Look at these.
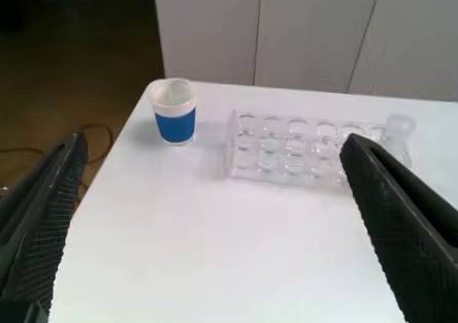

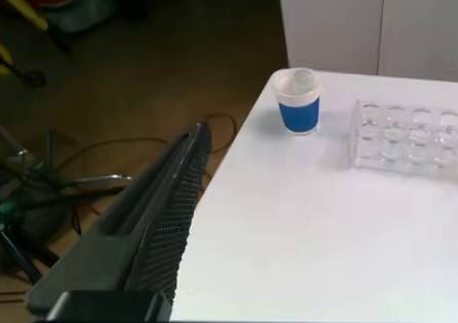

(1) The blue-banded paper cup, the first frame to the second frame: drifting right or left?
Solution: Right
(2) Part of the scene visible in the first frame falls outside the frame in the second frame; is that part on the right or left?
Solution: Right
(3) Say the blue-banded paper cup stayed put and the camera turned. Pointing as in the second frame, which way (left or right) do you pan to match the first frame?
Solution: Right
